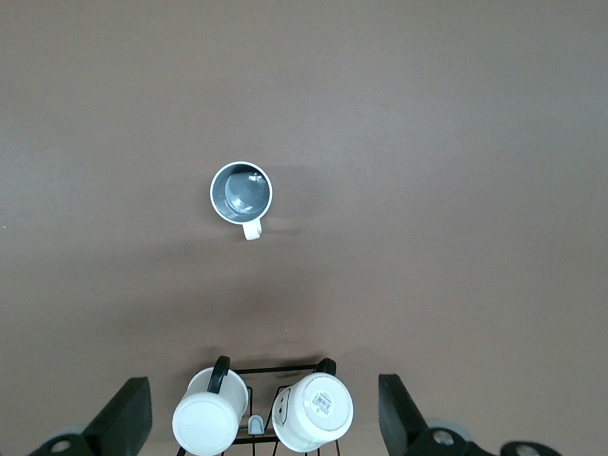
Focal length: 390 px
The in-plane displacement between the gripper axis and the cup at column 313, row 409 amounts to 4.4cm right and 19.7cm down.
The mug rack at column 326, row 365 is located 43.1cm from the end effector's fingertips.
The fingertips would draw level with the cup at column 313, row 409 after a forward move of 31.7cm.
